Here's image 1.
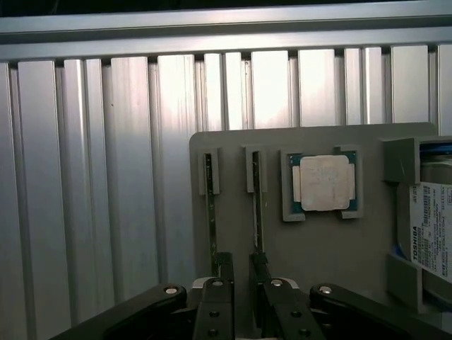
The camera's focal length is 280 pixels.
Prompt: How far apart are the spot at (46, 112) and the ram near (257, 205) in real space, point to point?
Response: 195 mm

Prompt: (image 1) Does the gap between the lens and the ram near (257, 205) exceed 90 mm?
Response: yes

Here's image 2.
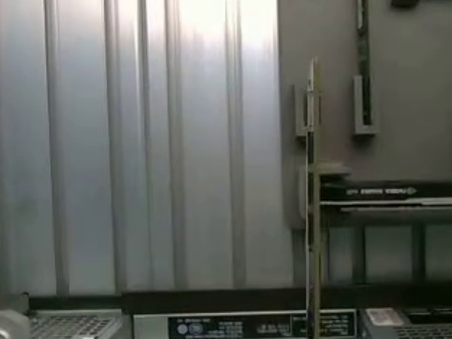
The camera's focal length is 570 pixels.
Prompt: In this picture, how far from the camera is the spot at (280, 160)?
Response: 371 mm

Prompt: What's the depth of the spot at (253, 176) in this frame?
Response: 374 mm

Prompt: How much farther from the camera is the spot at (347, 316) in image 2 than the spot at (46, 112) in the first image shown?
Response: 115 mm

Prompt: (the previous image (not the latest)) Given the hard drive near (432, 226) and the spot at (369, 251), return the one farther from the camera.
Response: the spot at (369, 251)

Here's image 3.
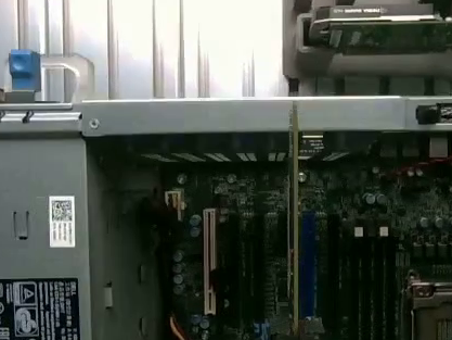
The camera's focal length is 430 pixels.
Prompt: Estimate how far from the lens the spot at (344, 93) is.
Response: 370 mm

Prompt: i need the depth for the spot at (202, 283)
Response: 358 mm

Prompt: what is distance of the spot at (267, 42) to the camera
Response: 379 mm

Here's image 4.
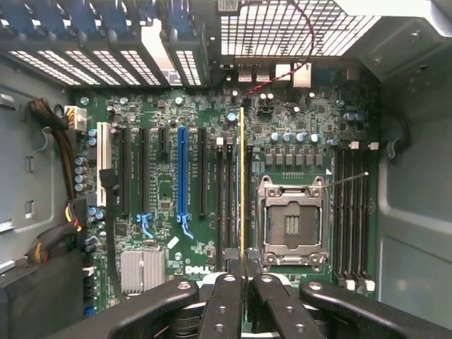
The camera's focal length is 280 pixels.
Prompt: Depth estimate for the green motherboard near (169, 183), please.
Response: 296 mm

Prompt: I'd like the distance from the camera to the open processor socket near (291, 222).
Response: 294 mm

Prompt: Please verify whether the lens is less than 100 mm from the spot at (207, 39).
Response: no

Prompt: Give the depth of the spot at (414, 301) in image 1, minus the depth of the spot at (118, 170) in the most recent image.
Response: -96 mm

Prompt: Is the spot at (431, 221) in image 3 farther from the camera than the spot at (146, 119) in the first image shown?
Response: yes

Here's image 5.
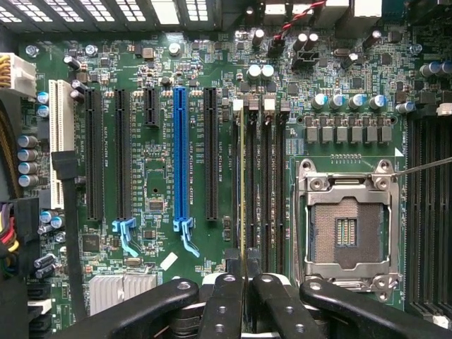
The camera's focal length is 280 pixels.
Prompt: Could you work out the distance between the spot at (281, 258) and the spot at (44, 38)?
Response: 229 mm

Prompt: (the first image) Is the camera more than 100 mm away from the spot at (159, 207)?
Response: yes

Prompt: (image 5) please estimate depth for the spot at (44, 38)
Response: 194 mm

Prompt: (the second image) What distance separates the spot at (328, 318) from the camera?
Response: 354 mm

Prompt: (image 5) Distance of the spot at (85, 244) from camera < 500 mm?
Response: yes

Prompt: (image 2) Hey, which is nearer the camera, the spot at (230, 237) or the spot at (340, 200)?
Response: the spot at (340, 200)

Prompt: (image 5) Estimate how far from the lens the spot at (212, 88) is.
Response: 187 mm

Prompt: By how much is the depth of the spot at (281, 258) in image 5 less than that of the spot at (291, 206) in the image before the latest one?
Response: 95 mm

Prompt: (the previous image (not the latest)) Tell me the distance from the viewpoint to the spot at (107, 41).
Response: 186 mm

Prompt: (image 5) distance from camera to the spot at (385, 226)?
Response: 197 mm

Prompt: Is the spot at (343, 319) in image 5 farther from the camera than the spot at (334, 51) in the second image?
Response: no

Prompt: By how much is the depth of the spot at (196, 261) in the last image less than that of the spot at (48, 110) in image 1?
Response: 38 mm

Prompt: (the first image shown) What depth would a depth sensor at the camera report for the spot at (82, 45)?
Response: 236 mm

